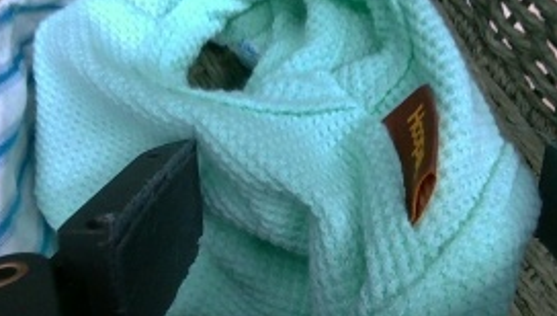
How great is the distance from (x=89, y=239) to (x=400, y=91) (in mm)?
60

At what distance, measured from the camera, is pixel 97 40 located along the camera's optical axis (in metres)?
0.107

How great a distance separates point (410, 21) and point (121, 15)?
67 millimetres

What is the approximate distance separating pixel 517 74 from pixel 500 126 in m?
0.019

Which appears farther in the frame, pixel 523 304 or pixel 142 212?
pixel 523 304

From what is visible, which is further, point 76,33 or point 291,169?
point 76,33

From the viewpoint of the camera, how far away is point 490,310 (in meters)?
0.067

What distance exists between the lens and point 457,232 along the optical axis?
69 mm

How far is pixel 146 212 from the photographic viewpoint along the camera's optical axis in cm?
7.5

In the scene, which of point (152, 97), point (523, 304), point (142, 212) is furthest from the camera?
point (523, 304)

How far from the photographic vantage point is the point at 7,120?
13.5cm

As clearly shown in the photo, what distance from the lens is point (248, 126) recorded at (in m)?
0.092

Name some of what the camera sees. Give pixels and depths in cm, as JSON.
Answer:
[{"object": "mint-green knitted cloth", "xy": [326, 200], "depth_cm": 8.3}]

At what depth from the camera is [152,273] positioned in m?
0.077

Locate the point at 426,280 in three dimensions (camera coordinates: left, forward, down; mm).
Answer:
(-23, 66, 19)

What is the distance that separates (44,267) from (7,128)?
0.084 metres

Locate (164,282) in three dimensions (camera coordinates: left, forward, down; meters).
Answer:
(0.020, 0.082, 0.022)

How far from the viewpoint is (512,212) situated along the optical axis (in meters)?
0.072
